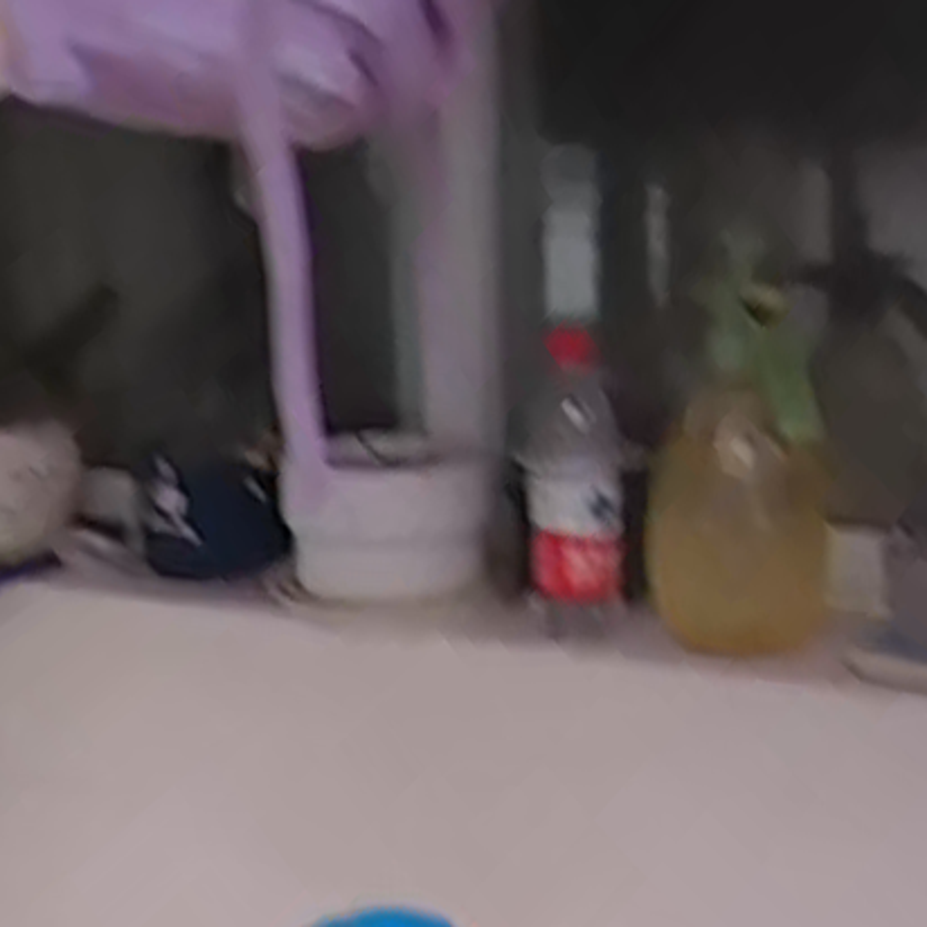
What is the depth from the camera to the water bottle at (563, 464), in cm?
117.0
